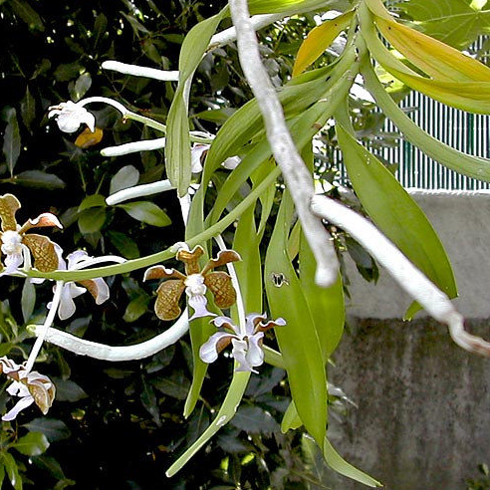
Query: In the real world, how wide is the curved white root at column 114, row 351? (Unit: centimeters) Reply in plain English.
Result: Roughly 0.7 cm.
Query: For the curved white root at column 114, row 351 and the yellowing leaf at column 320, row 41, which is farther from the camera? Reply in plain English.
Result: The yellowing leaf, by depth.
Query: What's the z-distance of the green strap leaf at column 296, row 329 from the camera? (Unit: centimeters) Reply in plain English.
Result: I'd estimate 59.4 cm.
